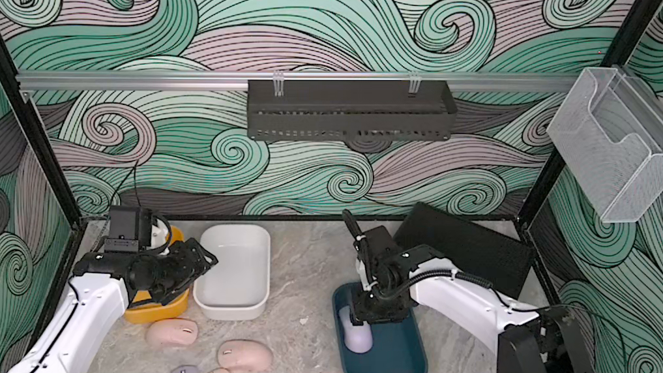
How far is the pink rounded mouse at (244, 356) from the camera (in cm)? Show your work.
True size ~ 11.6 cm
Opposite edges: (216, 356), (273, 356)
Apparent size = 273 - 216 = 57 px
Focal length ~ 470 px
Distance from the camera = focal length * true size / apparent size = 470 * 11.6 / 57 = 95.6 cm
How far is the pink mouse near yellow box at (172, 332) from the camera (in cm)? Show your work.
True size ~ 11.5 cm
Opposite edges: (146, 332), (199, 332)
Apparent size = 199 - 146 = 53 px
Distance from the camera = focal length * true size / apparent size = 470 * 11.5 / 53 = 102.0 cm
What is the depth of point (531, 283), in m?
1.10
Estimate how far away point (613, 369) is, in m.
0.96
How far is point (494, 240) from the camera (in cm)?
112.9
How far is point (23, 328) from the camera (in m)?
1.05
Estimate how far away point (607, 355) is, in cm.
97.4
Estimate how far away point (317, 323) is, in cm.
103.6
